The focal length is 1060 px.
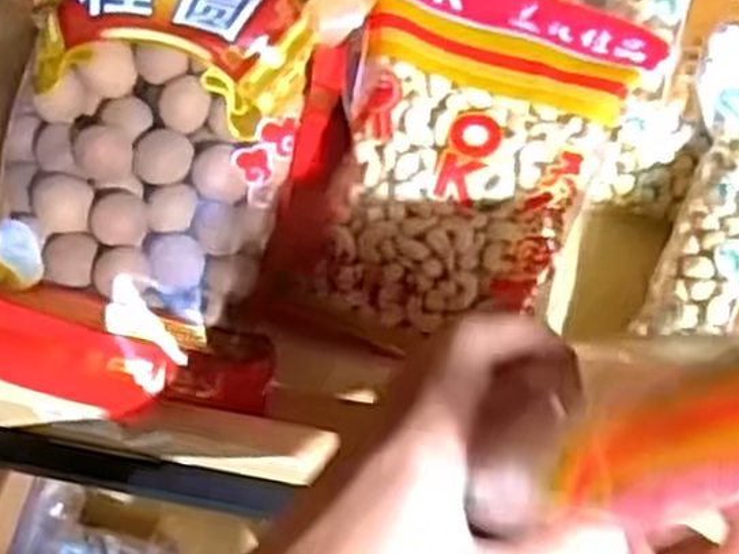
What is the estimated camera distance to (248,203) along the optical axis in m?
0.497

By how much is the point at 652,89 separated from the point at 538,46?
0.072 meters

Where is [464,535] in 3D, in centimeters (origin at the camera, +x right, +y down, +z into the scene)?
(3.2, 8.7, 36.2)

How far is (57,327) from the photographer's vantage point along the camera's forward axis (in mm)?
482

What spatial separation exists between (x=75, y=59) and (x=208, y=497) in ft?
0.781

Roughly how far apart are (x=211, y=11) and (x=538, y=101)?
0.174 meters

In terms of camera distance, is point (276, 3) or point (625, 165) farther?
point (625, 165)

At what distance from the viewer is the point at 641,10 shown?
586 mm

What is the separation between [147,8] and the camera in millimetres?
487

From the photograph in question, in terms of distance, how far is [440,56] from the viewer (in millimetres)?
554

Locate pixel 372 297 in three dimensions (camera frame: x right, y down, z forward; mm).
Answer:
(0, 11, 543)

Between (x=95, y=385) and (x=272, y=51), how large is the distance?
175 millimetres

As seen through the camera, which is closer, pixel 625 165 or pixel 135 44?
pixel 135 44

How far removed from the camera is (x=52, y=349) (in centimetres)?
48.1

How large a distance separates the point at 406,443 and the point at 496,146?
0.221 meters

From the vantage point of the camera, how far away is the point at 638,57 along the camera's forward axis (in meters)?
0.555

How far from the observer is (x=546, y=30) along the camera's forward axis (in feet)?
1.818

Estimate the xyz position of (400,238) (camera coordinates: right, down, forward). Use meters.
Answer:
(0.015, -0.019, 0.540)

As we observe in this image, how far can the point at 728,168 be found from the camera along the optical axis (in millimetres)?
551

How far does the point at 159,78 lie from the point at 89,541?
1.287ft
